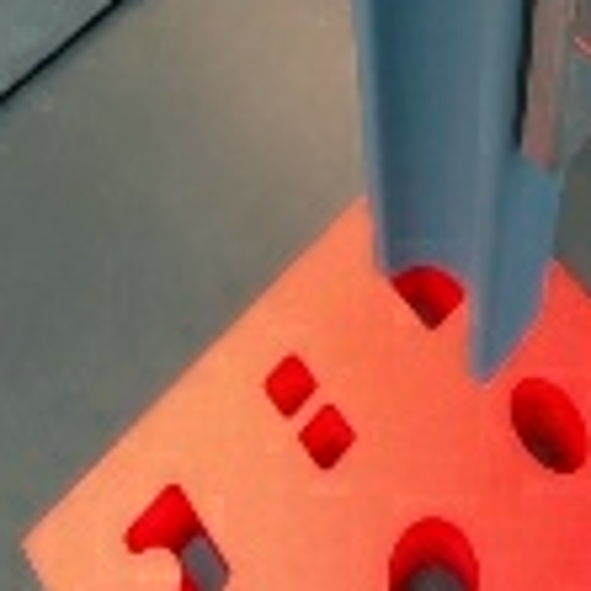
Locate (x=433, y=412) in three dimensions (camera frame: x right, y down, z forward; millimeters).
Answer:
(59, 37, 353)

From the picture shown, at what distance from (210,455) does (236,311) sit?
91mm

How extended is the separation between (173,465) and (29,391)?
0.114 metres

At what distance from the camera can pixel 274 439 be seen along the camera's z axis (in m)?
0.358

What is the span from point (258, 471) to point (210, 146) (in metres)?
0.178

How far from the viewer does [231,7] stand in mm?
522

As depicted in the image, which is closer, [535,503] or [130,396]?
[535,503]

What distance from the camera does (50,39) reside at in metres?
0.516

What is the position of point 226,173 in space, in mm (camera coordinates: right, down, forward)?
(-38, -52, 474)

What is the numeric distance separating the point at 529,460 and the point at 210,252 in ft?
0.643

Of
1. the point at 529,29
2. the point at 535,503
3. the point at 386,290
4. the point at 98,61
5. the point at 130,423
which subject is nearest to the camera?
the point at 529,29

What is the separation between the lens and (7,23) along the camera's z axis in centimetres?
50.7

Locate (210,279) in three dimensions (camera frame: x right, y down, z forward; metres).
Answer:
(-0.043, -0.007, 0.450)

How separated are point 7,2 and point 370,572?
33.7 cm

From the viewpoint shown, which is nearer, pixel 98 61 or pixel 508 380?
pixel 508 380

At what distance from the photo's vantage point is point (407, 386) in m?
0.359

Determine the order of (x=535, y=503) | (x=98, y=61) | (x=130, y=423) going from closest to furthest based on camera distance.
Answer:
(x=535, y=503)
(x=130, y=423)
(x=98, y=61)

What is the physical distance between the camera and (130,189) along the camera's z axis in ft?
1.570

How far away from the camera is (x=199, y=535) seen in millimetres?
386

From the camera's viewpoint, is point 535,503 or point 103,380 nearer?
point 535,503

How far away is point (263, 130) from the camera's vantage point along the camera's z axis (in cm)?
48.1

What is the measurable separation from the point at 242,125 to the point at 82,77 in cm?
10.3

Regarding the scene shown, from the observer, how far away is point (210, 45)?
1.680ft
